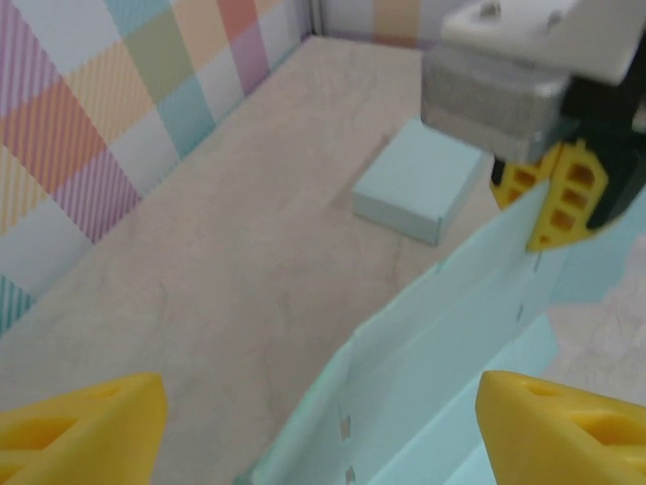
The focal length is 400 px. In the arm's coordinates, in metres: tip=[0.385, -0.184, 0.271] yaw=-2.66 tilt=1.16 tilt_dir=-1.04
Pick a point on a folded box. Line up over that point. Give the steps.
Folded box: at (419, 181)
Spot straight below the gripper: (349, 475)
Error right in the image ≈ 0.086 m
Error up in the image ≈ 0.295 m
Image right, in the arm's axes = (cos(yaw), sin(yaw)) = (cos(-2.66), sin(-2.66)) = (-0.886, -0.463)
Image up, in the arm's axes = (-sin(yaw), cos(yaw)) = (0.463, -0.886)
Move = error right · image right + error up · image up = 0.086 · (-0.886, -0.463) + 0.295 · (0.463, -0.886) = (0.060, -0.301) m
Target = tip + move = (0.385, -0.184) + (0.060, -0.301) = (0.445, -0.485) m
Length of the move = √(0.060² + (-0.301)²) = 0.307 m
Lined up already (within 0.02 m)? 0.307 ≥ 0.02, so no
